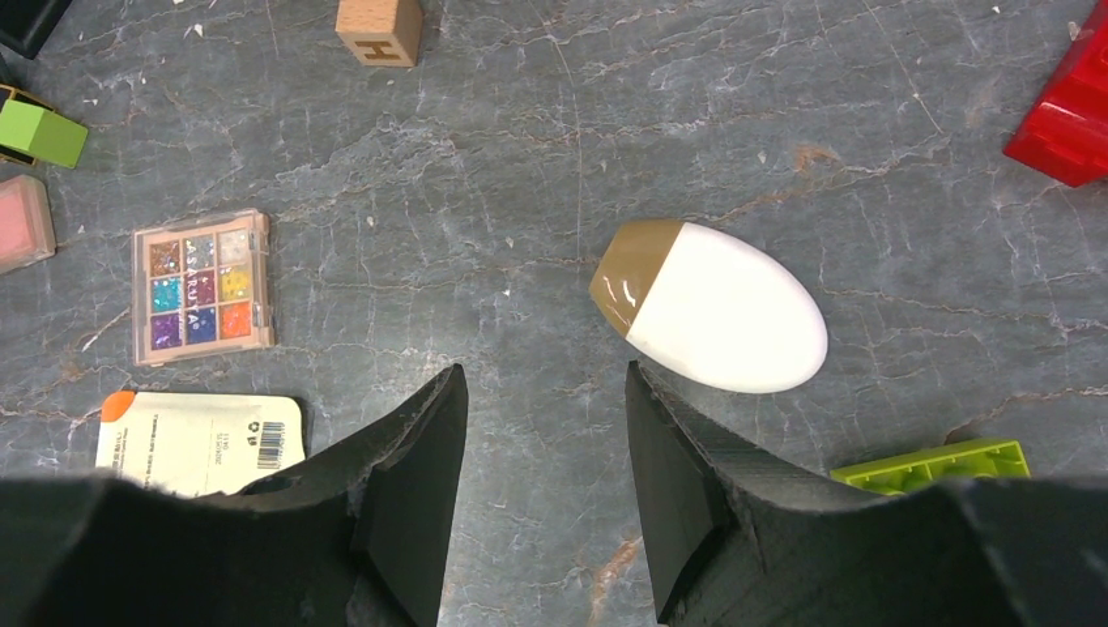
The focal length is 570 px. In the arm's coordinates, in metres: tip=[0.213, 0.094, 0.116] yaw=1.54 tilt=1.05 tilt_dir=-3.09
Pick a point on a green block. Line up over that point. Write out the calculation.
Green block: pixel (39, 133)
Where the gripper would land: (583, 388)
Error right in the picture ≈ -0.281 m
Error up in the picture ≈ 0.132 m
Picture right, in the arm's axes = (cos(yaw), sin(yaw)) = (cos(1.54), sin(1.54)) = (0.031, 1.000)
Picture up, in the arm's axes = (-sin(yaw), cos(yaw)) = (-1.000, 0.031)
Move = error right * picture right + error up * picture up = -0.281 * (0.031, 1.000) + 0.132 * (-1.000, 0.031) = (-0.141, -0.277) m
New position = tip + move = (0.213, 0.094) + (-0.141, -0.277) = (0.072, -0.183) m
Distance to move = sqrt((-0.141)^2 + (-0.277)^2) = 0.311 m
Lined up before the move (within 0.02 m)? 0.311 >= 0.02, so no
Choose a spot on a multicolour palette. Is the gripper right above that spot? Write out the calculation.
Multicolour palette: pixel (201, 303)
Where the gripper would land: (583, 388)
Error right in the picture ≈ -0.192 m
Error up in the picture ≈ 0.043 m
Picture right, in the arm's axes = (cos(yaw), sin(yaw)) = (cos(1.54), sin(1.54)) = (0.031, 1.000)
Picture up, in the arm's axes = (-sin(yaw), cos(yaw)) = (-1.000, 0.031)
Move = error right * picture right + error up * picture up = -0.192 * (0.031, 1.000) + 0.043 * (-1.000, 0.031) = (-0.049, -0.191) m
New position = tip + move = (0.213, 0.094) + (-0.049, -0.191) = (0.164, -0.097) m
Distance to move = sqrt((-0.049)^2 + (-0.191)^2) = 0.197 m
Lined up (within 0.02 m)? 0.197 >= 0.02, so no
